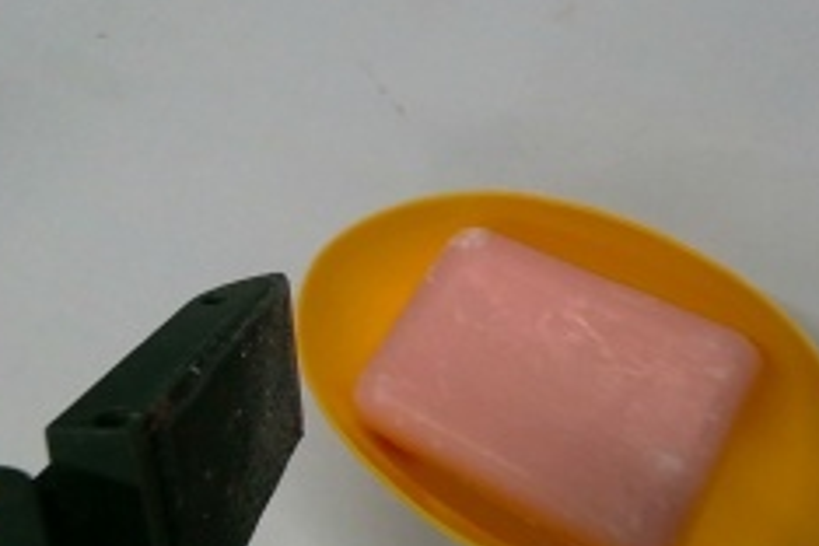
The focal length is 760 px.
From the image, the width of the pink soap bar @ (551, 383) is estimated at 5 cm.
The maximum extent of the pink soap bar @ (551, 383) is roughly 7 cm.
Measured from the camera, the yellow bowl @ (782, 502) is 15 cm away.
